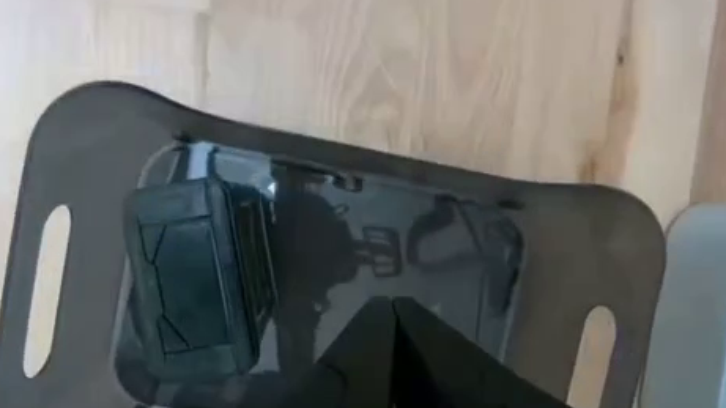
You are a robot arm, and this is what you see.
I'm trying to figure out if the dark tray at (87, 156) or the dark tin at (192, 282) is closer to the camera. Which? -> The dark tin
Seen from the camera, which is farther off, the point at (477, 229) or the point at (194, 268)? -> The point at (477, 229)
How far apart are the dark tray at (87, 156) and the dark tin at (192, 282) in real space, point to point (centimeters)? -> 11.2 cm
